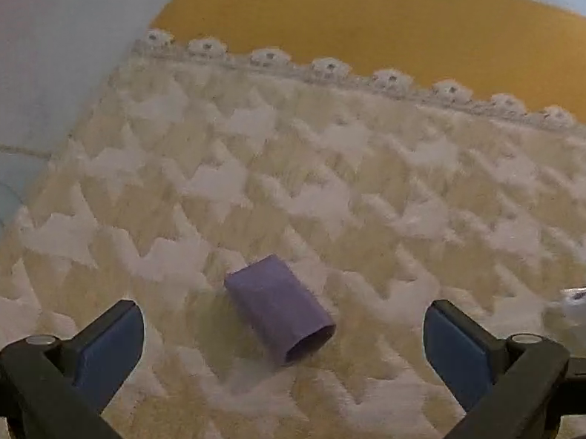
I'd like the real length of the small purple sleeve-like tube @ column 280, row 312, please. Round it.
About 4 centimetres
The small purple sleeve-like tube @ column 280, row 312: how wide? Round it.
About 2 centimetres
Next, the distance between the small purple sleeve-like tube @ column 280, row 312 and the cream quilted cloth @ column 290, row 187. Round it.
About 7 centimetres
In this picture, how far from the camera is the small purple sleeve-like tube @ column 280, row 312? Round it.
About 17 centimetres
